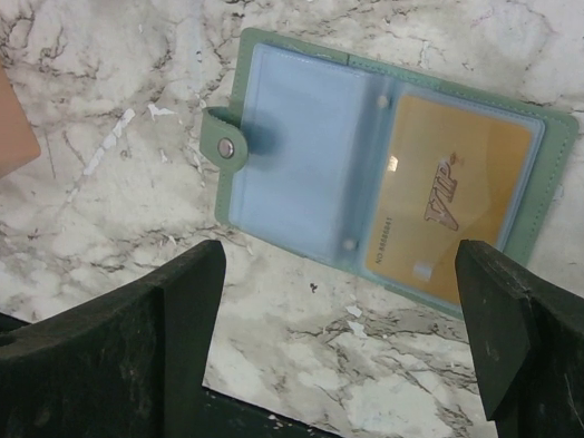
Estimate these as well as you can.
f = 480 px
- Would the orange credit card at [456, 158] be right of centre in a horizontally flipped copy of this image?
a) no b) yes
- a)
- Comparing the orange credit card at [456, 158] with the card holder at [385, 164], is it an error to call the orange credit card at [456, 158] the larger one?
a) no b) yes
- b)
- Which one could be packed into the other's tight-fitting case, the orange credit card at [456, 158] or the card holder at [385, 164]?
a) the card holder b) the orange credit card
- b)
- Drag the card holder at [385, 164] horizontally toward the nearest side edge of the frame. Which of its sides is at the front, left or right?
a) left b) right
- b)
